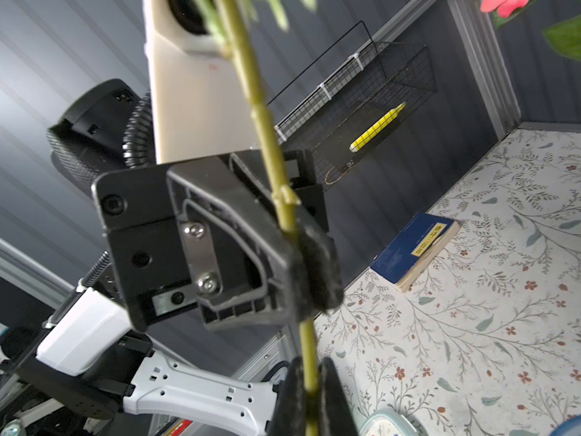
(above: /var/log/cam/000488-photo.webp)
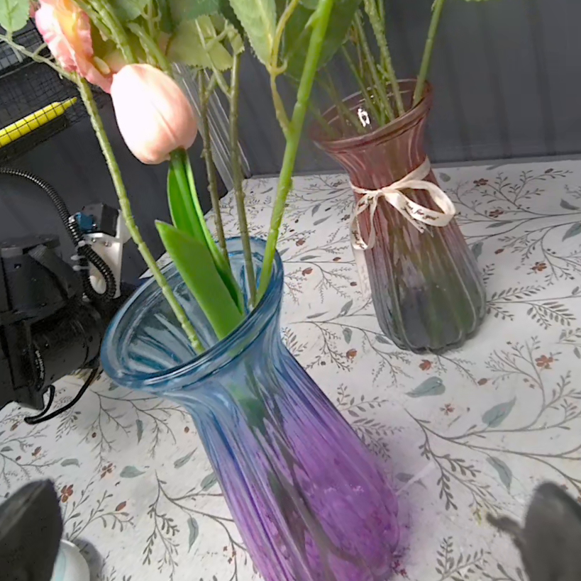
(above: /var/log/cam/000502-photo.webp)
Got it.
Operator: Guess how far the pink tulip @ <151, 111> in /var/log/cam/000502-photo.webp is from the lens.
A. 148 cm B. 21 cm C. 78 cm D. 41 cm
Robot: B. 21 cm
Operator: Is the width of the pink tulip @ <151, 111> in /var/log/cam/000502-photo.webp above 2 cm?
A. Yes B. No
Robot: A. Yes
